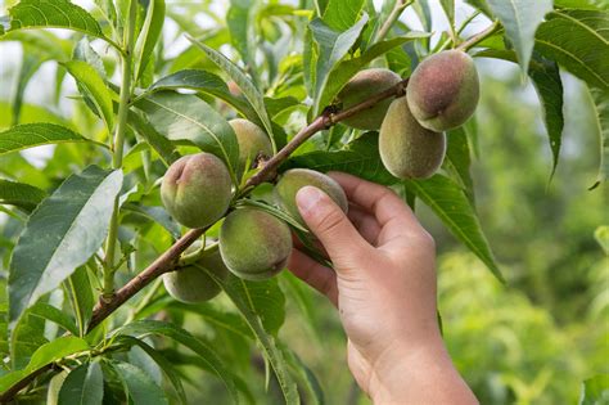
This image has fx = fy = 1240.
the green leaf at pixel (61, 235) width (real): 3.3 centimeters
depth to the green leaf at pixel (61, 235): 57.8 centimeters
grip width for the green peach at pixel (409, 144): 3.5 centimeters
